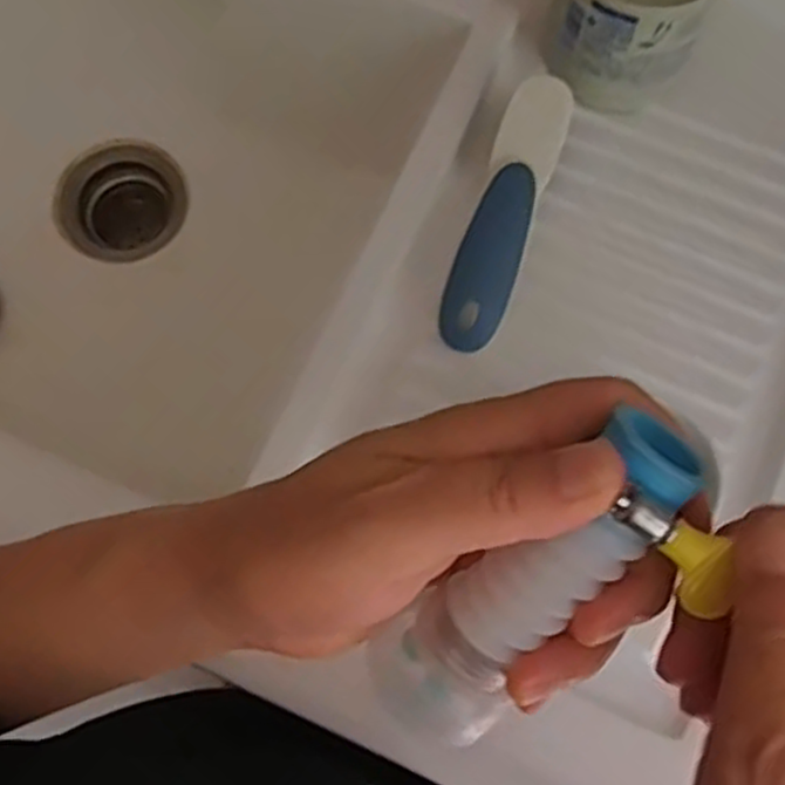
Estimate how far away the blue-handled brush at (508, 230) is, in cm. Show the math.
Edges: (552, 76), (456, 351)
Real size parallel to the image plane ≈ 17.2 cm
Apparent size = √((552 − 456)² + (351 − 76)²) = 291 px
Focal length ≈ 890 px
Distance from the camera = focal length × real size / apparent size = 890 × 17.2 / 291 = 52.6 cm
